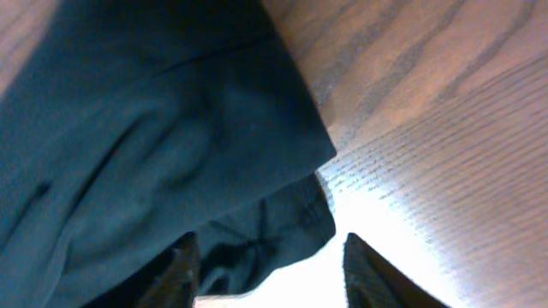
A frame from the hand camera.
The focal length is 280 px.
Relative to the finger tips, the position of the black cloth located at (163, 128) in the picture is higher.
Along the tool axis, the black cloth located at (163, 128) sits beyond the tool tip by 5.5 centimeters.
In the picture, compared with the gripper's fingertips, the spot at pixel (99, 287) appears lower.
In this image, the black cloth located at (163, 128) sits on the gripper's left.
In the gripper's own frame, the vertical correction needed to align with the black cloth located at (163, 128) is 2.6 centimeters up.
